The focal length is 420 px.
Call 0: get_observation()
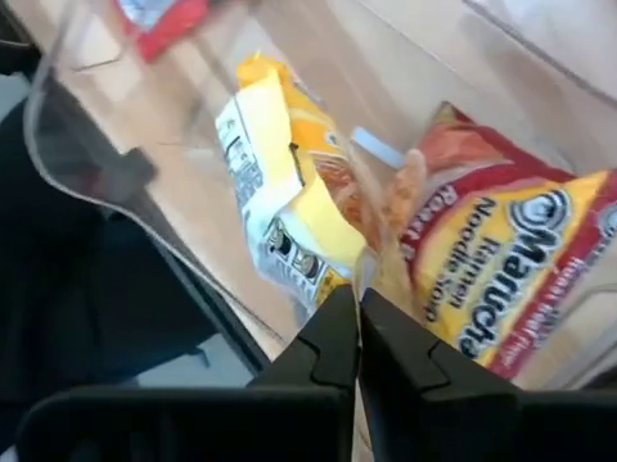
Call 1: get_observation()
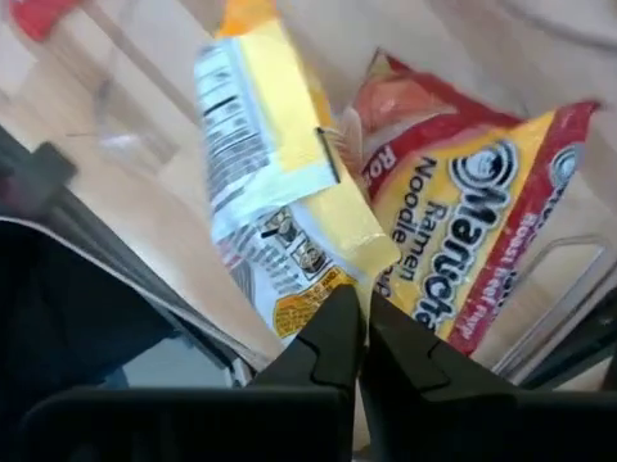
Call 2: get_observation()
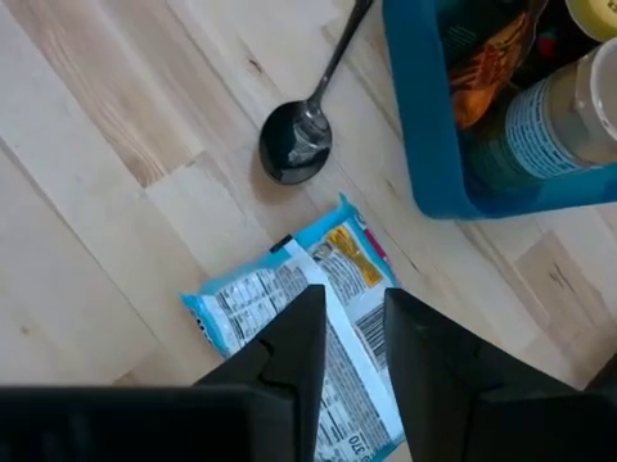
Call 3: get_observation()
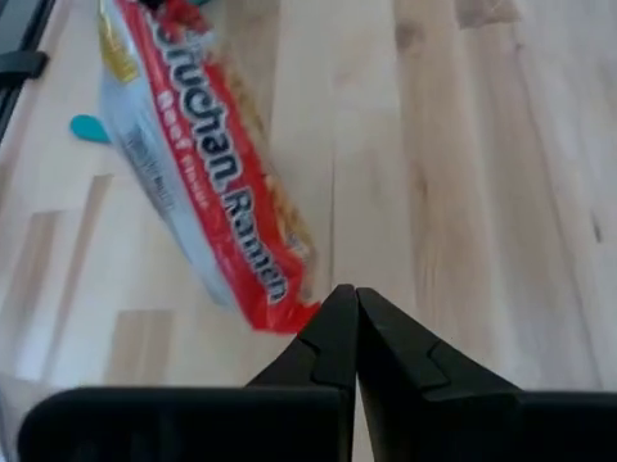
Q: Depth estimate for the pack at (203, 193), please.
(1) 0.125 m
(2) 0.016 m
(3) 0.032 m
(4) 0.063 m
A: 1
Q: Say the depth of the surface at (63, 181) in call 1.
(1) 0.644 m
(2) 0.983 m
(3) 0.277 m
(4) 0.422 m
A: 3
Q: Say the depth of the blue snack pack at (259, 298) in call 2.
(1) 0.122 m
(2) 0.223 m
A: 2
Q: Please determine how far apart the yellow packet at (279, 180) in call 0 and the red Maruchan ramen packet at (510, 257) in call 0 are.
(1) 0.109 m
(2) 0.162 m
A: 1
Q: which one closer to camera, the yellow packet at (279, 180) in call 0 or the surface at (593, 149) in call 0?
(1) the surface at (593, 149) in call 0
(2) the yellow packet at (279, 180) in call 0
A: 2
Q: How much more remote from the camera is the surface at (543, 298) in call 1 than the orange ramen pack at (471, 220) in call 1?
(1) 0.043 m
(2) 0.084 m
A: 2
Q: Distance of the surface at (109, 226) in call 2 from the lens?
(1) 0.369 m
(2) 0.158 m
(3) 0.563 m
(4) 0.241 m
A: 4
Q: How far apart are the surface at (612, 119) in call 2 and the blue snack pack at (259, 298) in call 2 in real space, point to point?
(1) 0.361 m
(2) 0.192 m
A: 2
